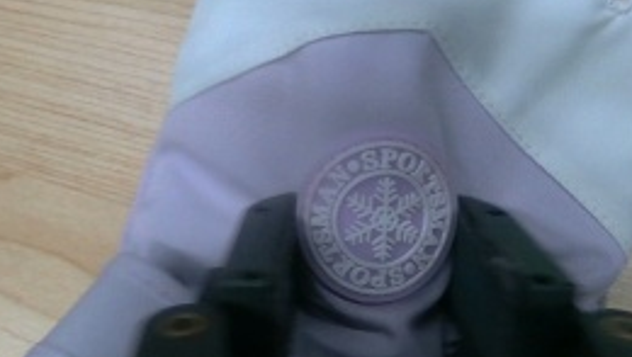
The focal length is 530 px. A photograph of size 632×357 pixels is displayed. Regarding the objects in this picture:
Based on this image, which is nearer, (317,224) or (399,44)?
(317,224)

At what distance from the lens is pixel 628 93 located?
107mm

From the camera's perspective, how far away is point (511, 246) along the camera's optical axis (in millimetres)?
81

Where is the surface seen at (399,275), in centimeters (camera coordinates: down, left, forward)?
(1.7, -1.4, 8.9)

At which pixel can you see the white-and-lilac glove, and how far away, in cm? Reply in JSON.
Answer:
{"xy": [438, 98], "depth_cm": 11.0}

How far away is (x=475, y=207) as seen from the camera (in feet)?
0.310

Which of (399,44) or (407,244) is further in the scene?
(399,44)

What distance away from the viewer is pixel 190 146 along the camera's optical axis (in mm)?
114

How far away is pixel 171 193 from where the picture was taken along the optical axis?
4.37 inches

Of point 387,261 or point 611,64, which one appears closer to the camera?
point 387,261

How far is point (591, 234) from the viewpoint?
0.097m

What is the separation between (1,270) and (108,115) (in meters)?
0.047

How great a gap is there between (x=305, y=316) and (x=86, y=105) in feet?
0.292

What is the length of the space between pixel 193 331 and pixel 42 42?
0.388 feet

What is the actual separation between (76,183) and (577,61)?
122 mm

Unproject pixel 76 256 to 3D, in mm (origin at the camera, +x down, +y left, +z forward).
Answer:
(19, 59, 130)

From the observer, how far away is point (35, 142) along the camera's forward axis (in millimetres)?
141

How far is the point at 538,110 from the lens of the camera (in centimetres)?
10.9
